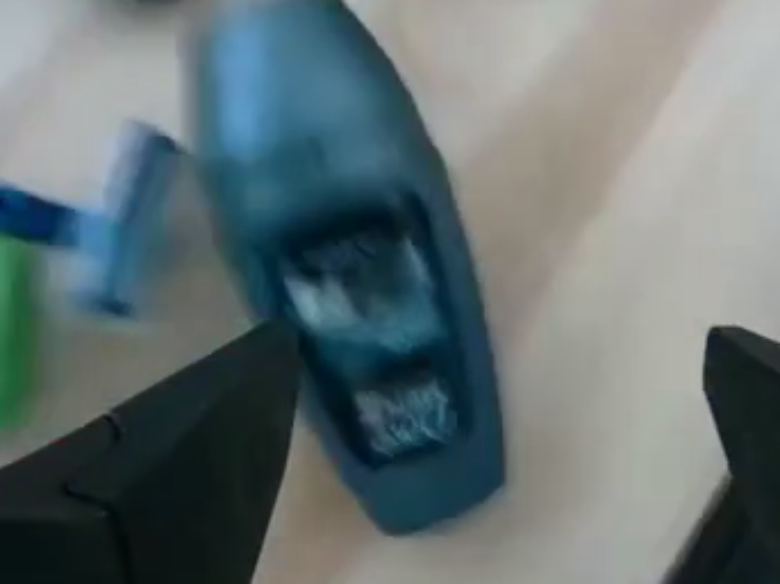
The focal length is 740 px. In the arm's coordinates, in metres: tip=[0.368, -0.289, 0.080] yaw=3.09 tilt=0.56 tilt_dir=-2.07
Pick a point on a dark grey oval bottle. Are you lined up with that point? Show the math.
Dark grey oval bottle: at (351, 298)
Going straight down, the gripper lands at: (453, 352)
Offset right in the picture ~ -0.019 m
Offset up in the picture ~ 0.010 m
Picture right, in the arm's axes = (cos(yaw), sin(yaw)) = (cos(3.09), sin(3.09)) = (-0.999, 0.052)
Picture up, in the arm's axes = (-sin(yaw), cos(yaw)) = (-0.052, -0.999)
Move = offset right * picture right + offset up * picture up = -0.019 * (-0.999, 0.052) + 0.010 * (-0.052, -0.999) = (0.018, -0.011) m
Goal = tip + move = (0.368, -0.289) + (0.018, -0.011) = (0.386, -0.300) m
Length of the move = sqrt(0.018**2 + (-0.011)**2) = 0.021 m
Lined up (within 0.02 m)? 0.021 >= 0.02, so no
